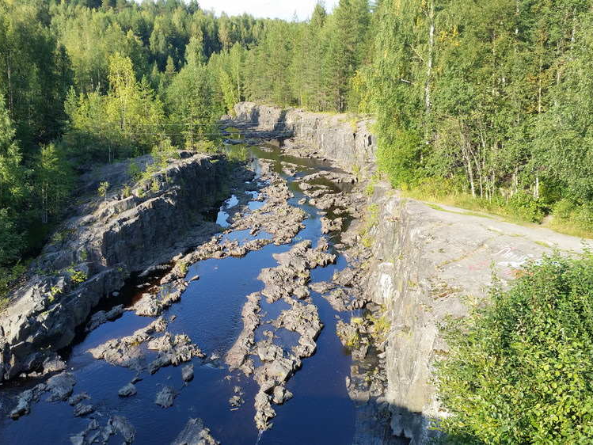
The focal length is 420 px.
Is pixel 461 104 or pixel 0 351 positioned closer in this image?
pixel 0 351

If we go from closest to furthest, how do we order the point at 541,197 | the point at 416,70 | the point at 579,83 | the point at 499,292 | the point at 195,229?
the point at 499,292
the point at 579,83
the point at 541,197
the point at 416,70
the point at 195,229

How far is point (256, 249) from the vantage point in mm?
45790

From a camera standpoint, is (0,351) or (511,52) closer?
(0,351)

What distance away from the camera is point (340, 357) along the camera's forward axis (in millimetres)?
28736

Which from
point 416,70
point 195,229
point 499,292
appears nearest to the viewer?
point 499,292

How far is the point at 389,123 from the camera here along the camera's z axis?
43.2 meters

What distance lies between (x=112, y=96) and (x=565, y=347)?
68.1 m

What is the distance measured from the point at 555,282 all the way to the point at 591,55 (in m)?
16.3

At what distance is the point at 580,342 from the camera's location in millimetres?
12205

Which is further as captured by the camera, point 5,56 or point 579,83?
point 5,56

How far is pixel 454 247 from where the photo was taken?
2476 cm

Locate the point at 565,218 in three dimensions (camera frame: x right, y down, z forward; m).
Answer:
(17.19, -0.23, 28.66)

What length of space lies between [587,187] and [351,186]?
145ft

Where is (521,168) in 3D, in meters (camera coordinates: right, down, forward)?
(16.77, -4.08, 33.22)

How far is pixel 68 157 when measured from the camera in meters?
54.3

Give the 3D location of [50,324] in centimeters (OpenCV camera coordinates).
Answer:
(-1776, 734, 2890)

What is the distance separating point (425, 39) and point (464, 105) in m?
9.33

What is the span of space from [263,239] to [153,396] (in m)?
24.8

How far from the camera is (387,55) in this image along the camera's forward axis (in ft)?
140

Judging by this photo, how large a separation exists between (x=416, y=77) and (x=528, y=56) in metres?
10.3

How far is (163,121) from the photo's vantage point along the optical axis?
65.8 metres

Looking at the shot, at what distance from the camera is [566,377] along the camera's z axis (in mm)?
11807
